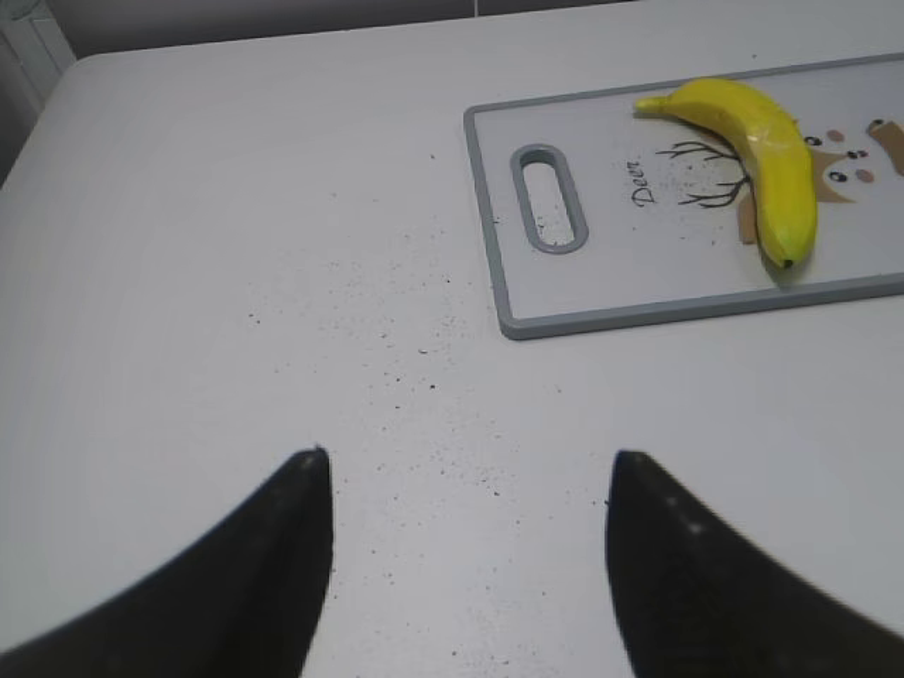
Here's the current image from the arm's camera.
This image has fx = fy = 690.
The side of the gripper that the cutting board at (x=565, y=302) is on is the right.
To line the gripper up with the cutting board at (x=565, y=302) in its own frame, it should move 6.2 cm right and 6.6 cm down.
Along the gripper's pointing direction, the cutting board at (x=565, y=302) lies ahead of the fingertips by 29.6 cm.
